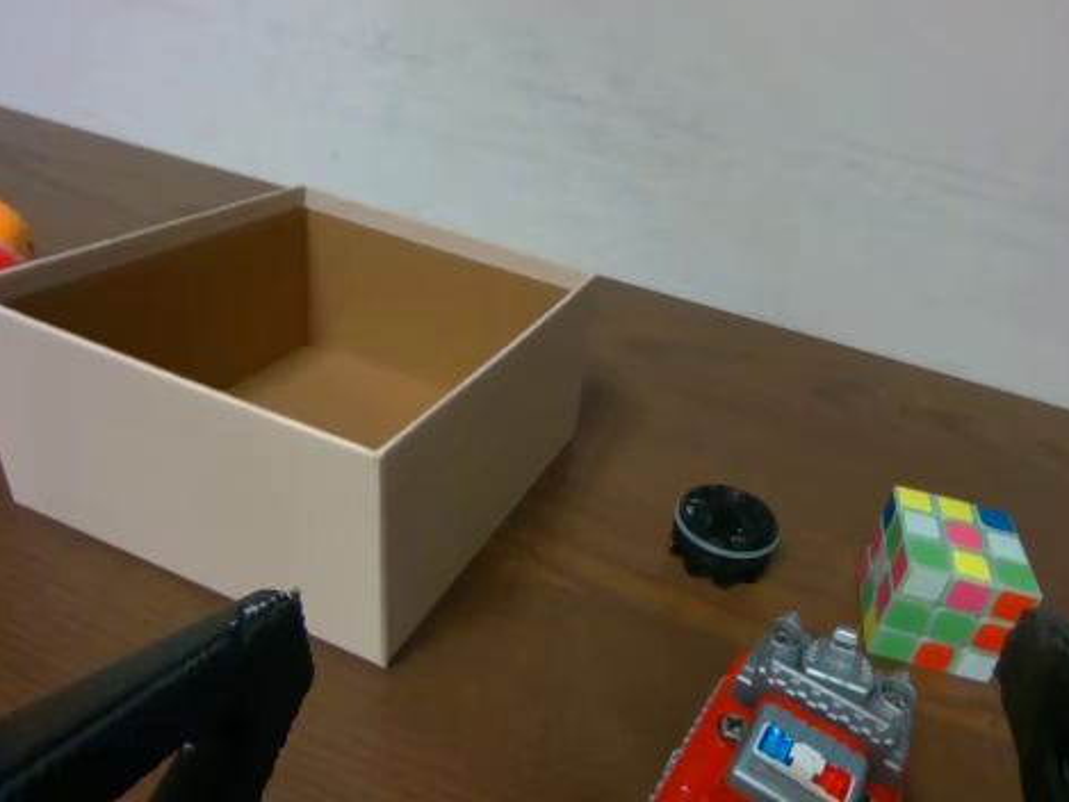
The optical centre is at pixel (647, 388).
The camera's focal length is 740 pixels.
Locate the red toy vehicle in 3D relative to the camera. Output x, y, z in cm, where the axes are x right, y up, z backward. (4.3, -10.0, -21.0)
